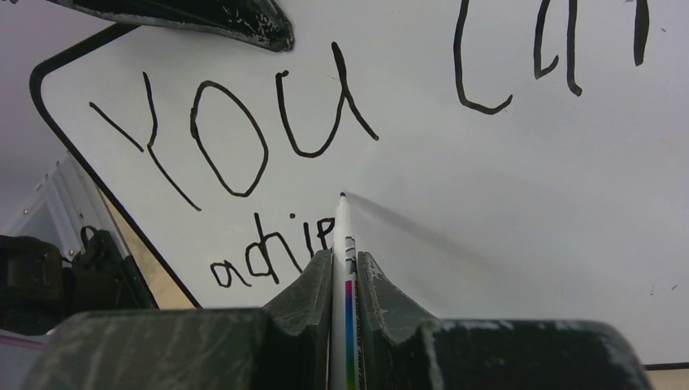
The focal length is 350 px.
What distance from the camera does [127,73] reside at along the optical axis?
0.584 feet

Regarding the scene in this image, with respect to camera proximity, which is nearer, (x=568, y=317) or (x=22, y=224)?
(x=568, y=317)

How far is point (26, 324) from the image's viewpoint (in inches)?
13.59

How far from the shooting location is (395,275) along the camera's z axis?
0.734 feet

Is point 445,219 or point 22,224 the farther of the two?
point 22,224

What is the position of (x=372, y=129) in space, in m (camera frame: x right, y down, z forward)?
(0.011, -0.035, 0.175)

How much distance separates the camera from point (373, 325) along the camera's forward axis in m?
0.07

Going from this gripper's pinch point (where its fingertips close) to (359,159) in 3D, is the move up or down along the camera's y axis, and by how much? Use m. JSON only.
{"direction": "up", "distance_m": 0.047}

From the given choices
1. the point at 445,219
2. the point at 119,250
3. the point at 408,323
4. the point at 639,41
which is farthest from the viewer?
the point at 119,250

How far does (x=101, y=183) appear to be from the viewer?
0.726 ft

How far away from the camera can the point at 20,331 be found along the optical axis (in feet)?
1.14

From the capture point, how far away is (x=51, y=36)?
0.48m

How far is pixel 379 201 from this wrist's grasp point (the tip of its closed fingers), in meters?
0.06

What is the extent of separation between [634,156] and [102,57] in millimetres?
262

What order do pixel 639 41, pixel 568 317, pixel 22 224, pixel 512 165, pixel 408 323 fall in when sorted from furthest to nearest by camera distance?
pixel 22 224 → pixel 568 317 → pixel 512 165 → pixel 639 41 → pixel 408 323

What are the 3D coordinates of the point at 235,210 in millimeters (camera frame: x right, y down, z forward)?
(-72, 7, 217)

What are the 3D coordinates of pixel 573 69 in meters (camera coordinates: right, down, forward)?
(0.093, -0.055, 0.146)

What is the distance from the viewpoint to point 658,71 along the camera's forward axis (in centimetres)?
14.1

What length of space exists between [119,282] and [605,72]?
53.2cm

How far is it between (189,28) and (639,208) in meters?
0.23

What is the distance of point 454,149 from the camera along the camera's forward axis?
6.82 inches

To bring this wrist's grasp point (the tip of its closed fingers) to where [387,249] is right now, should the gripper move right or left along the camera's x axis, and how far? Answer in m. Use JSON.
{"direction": "right", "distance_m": 0.024}

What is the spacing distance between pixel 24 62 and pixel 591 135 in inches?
26.11

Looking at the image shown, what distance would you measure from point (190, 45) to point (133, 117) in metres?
0.06

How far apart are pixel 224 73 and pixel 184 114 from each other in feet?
0.12

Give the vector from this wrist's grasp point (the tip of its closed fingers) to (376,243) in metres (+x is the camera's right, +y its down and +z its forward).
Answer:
(0.017, 0.000, 0.065)

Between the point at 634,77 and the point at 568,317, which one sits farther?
the point at 568,317
